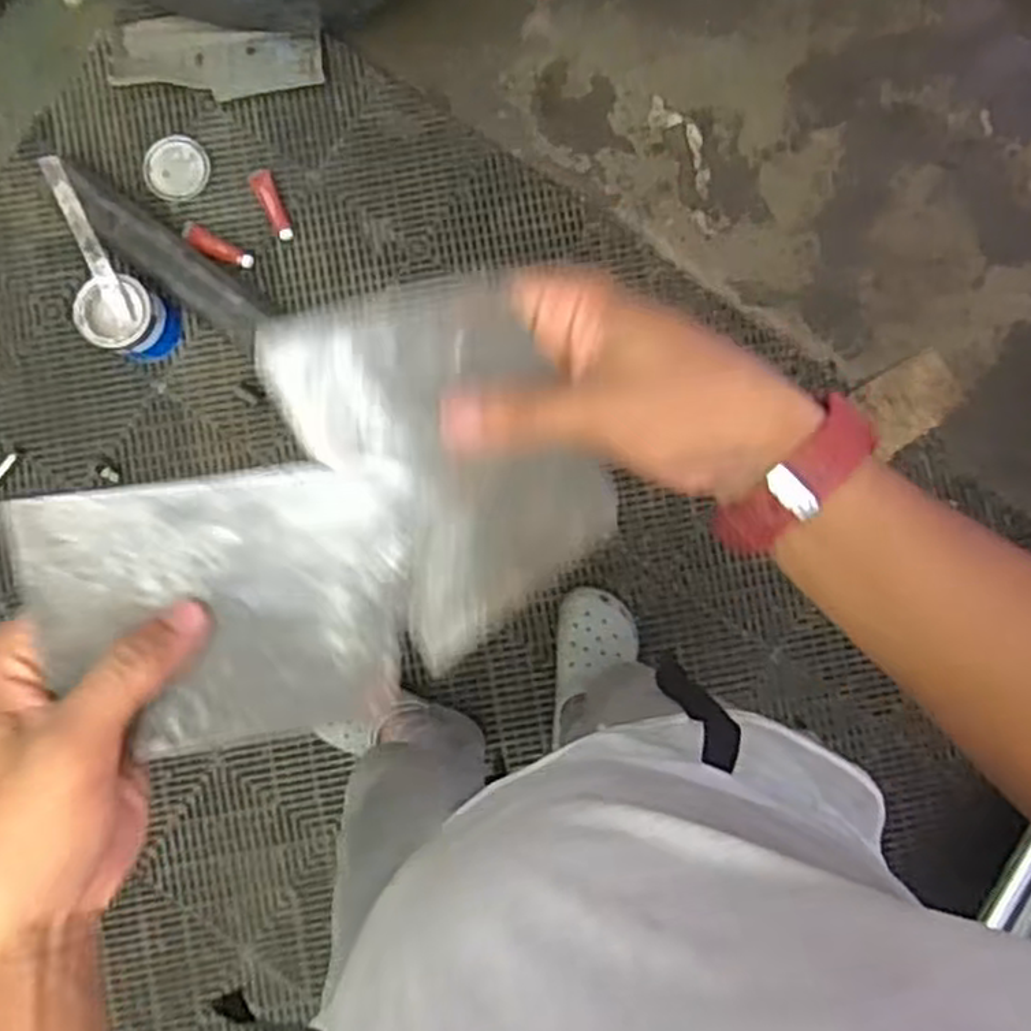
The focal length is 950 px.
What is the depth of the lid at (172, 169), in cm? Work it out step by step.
Edges: (141, 169), (211, 169)
True size: about 10.9 cm
Apparent size = 211 - 141 = 70 px
Depth = focal length * true size / apparent size = 950 * 10.9 / 70 = 147.9 cm
